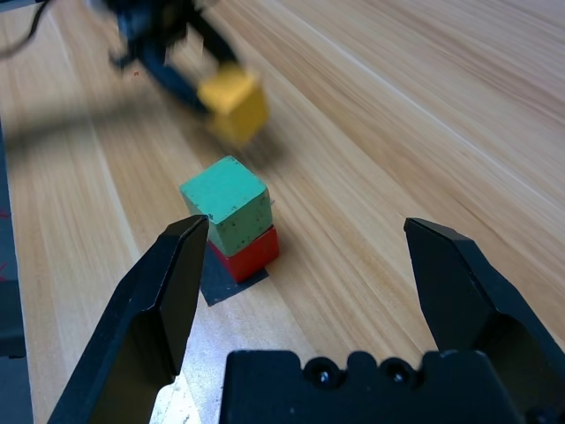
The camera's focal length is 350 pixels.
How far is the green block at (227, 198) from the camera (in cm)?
22.2
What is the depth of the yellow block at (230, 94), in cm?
28.3
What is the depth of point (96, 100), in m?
0.415
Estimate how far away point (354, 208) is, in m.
0.293
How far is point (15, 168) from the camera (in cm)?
35.6
